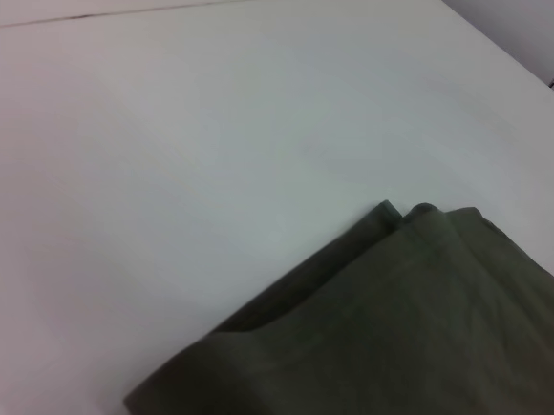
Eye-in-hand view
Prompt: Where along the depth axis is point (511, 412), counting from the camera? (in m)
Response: 0.250 meters

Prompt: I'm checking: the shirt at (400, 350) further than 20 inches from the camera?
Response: no

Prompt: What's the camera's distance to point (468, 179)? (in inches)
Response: 17.3 inches

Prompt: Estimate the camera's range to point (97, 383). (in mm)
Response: 216 millimeters

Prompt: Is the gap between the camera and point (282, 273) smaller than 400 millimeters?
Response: yes

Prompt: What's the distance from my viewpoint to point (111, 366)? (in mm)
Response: 223 millimeters

